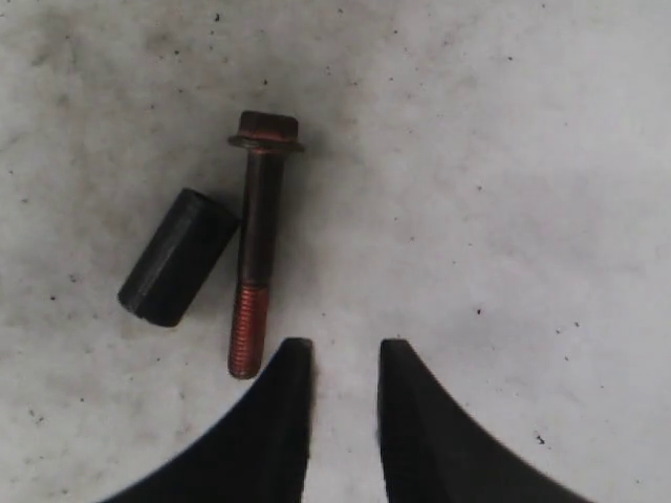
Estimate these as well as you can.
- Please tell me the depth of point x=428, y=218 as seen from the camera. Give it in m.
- Roughly 0.155 meters
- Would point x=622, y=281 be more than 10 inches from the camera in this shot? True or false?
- False
